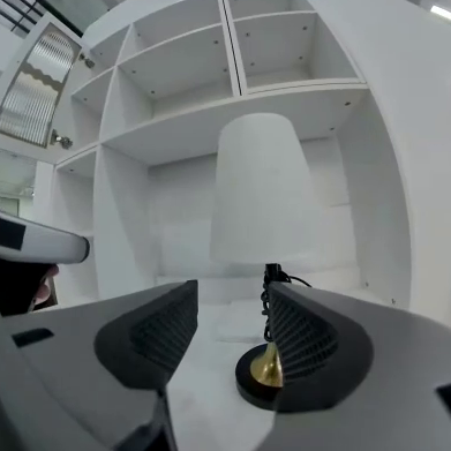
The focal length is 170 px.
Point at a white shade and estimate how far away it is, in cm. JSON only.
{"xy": [267, 207], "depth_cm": 18.1}
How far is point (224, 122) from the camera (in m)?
0.439
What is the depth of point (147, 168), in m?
0.656
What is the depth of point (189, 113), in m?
0.385
